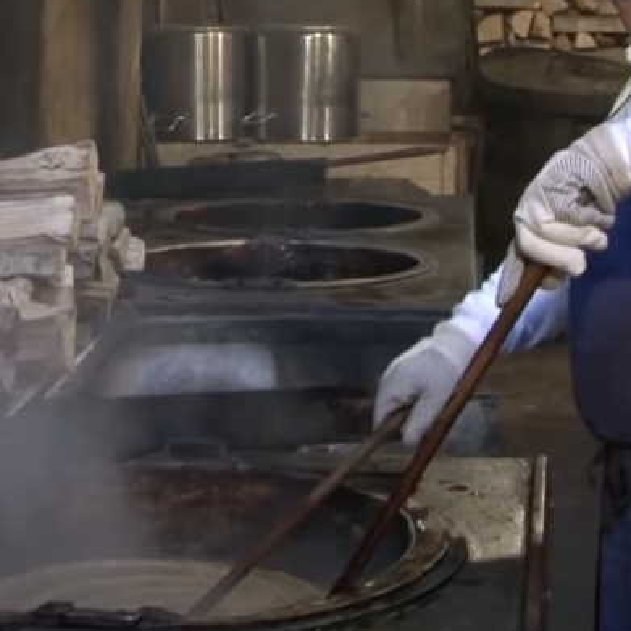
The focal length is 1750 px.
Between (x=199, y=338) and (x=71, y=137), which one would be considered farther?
(x=71, y=137)

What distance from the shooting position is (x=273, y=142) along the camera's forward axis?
23.9 ft

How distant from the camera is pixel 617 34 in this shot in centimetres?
1023

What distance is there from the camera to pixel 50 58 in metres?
5.19

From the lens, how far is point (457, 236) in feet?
16.9

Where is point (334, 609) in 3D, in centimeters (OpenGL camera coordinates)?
(3, -39, -236)

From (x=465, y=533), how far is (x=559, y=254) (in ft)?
1.76

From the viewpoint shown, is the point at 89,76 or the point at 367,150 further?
the point at 367,150

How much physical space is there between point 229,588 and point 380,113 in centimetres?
609

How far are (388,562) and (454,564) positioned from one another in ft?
0.74

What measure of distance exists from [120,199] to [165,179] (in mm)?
217

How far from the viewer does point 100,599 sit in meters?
2.77

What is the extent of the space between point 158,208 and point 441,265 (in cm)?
121

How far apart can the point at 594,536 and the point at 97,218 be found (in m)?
2.40

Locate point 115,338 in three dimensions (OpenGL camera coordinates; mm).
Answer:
(-434, -49, -3802)

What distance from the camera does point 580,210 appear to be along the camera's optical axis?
2.40m

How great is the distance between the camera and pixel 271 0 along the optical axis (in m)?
8.65

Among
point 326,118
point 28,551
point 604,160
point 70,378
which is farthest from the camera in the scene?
point 326,118

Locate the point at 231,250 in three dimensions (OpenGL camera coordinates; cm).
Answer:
(-24, 18, -499)

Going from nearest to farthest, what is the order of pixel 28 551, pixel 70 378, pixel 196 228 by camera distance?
pixel 28 551 → pixel 70 378 → pixel 196 228

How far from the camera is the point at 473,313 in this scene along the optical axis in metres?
3.03

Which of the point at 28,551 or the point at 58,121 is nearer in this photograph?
the point at 28,551

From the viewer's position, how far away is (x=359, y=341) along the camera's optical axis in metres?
3.91
